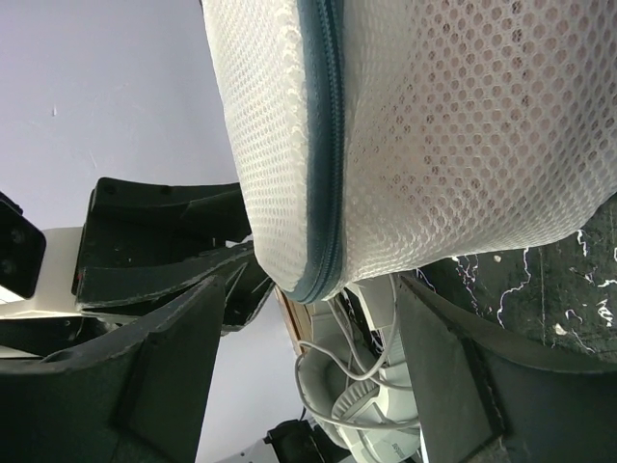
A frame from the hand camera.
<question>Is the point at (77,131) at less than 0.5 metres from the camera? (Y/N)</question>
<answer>N</answer>
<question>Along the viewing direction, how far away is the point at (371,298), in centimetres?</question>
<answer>29.8 centimetres</answer>
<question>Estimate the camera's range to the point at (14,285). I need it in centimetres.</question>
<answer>18.9 centimetres</answer>
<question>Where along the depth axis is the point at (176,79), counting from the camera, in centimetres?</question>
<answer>66.4 centimetres</answer>
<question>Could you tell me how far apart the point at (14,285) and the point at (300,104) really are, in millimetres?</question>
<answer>183 millimetres</answer>
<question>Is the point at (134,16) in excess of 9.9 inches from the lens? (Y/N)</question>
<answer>Y</answer>
